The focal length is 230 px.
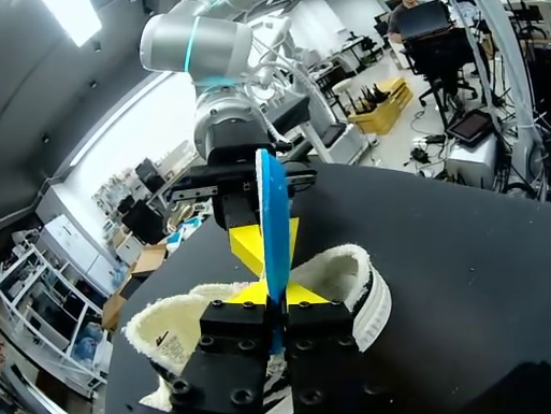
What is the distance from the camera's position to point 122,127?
11.795 ft

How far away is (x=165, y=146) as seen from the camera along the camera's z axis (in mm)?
4081

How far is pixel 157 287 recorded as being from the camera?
48.4 centimetres

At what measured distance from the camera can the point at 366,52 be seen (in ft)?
15.595

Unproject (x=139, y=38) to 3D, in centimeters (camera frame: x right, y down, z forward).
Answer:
(-241.8, -292.0, 259.8)

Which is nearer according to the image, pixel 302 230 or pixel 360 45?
pixel 302 230

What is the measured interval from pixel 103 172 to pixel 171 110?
6.272 ft

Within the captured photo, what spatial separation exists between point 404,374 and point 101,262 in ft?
14.801

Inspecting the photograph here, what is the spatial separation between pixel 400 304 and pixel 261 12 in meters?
5.648

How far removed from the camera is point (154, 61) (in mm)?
248

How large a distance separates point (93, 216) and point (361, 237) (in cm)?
518.0

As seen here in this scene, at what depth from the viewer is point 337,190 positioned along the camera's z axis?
324 millimetres

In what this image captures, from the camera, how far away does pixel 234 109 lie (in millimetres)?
252

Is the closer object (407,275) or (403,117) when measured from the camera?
(407,275)

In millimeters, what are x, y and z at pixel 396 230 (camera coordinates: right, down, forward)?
(122, 25, 204)

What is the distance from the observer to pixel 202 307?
0.145 meters

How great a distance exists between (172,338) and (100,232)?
4887 millimetres

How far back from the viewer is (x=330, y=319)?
0.076 m

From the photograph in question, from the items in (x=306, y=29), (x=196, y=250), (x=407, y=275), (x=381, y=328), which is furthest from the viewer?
(x=306, y=29)

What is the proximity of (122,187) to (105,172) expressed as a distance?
0.509m

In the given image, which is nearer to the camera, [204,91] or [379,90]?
[204,91]

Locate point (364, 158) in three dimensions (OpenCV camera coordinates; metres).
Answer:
(0.768, -0.413, 1.821)

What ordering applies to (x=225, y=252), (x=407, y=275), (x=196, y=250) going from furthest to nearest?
1. (x=196, y=250)
2. (x=225, y=252)
3. (x=407, y=275)
